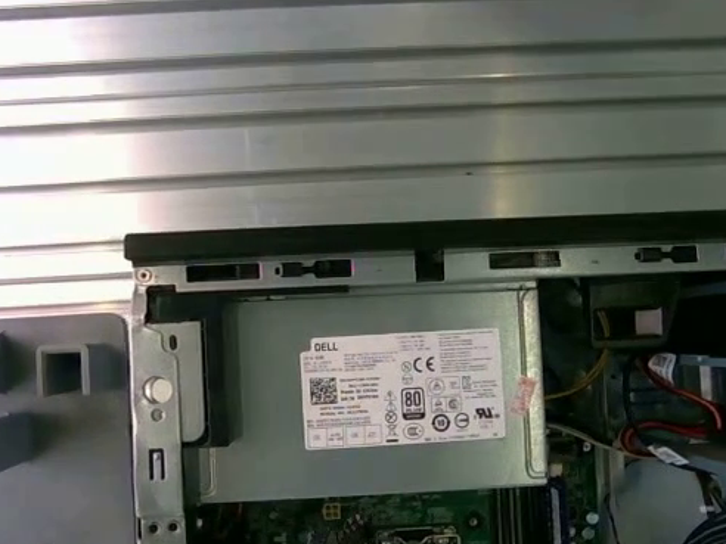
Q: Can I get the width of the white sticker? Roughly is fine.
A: 4 cm.
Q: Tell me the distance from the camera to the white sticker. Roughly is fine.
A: 22 cm.
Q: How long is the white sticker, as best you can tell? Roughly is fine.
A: 8 cm.
